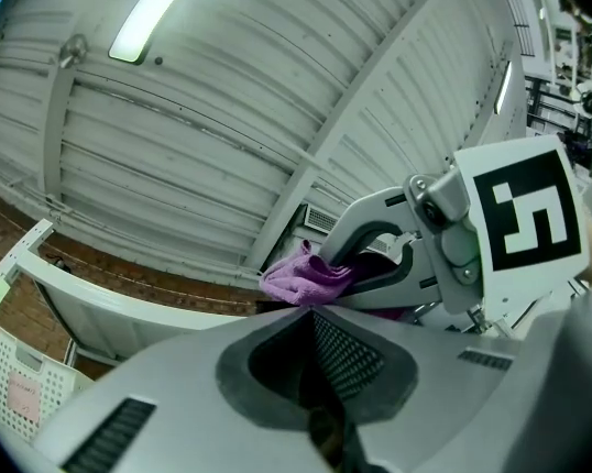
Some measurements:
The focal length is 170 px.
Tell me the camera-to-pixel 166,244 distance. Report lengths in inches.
Depth: 50.3 in.
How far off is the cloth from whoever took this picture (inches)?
It's about 4.9 in away.
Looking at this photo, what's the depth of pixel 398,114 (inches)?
That's 43.8 in.
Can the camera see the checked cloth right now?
No.
